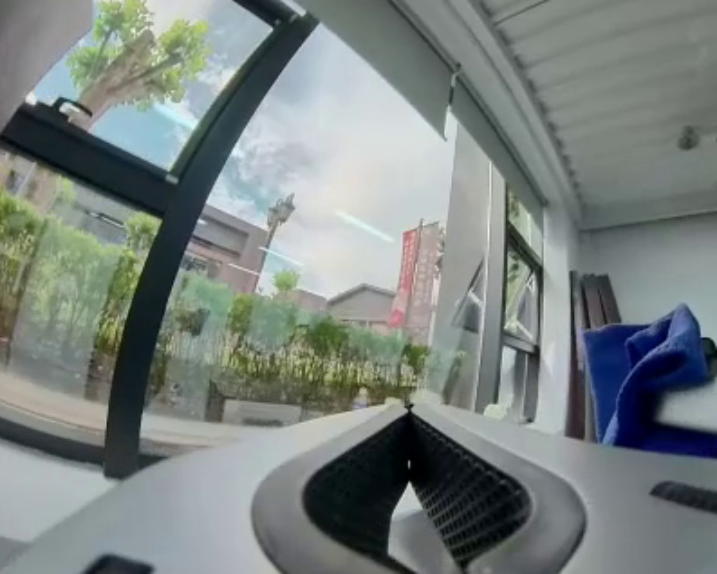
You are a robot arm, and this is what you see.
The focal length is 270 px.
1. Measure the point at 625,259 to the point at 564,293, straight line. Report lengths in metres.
1.25 m.
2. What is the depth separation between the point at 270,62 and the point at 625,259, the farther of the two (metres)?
1.47 m.
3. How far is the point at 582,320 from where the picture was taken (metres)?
1.91 m.
